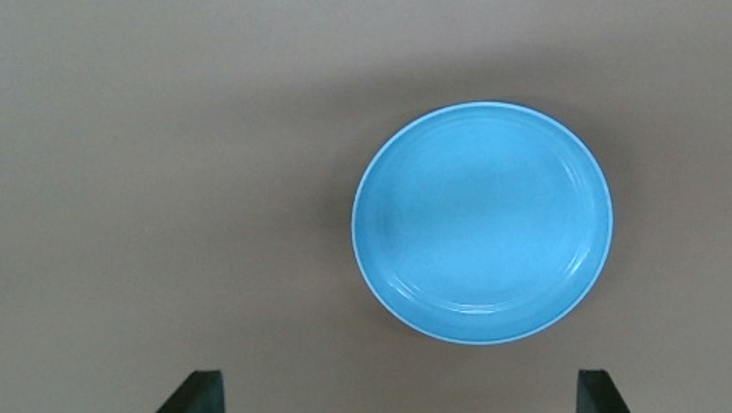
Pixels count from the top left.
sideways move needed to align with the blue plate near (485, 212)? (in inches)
For the blue plate near (485, 212): 1.8 in right.
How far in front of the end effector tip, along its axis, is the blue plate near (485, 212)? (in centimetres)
Approx. 30.7 cm.
